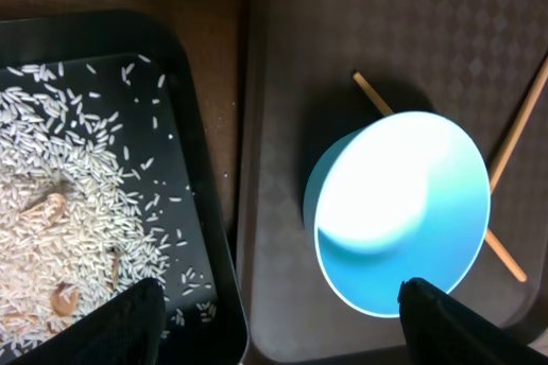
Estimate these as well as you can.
Question: Camera-to-black tray at (209,227) range? Round it. Answer in a sentence.
Answer: The black tray at (209,227) sits about 8 inches away.

Question: Camera-to-pale-blue bowl at (397,211) range? Round it. Answer in a sentence.
Answer: The pale-blue bowl at (397,211) sits about 9 inches away.

Question: Would you say the black tray at (209,227) is left or right of the gripper? Answer in a sentence.
Answer: The answer is left.

Question: How much lateral travel brings the tool tip in line with the pale-blue bowl at (397,211)? Round it. Tell me briefly.
Answer: Best guess: 3 inches right.

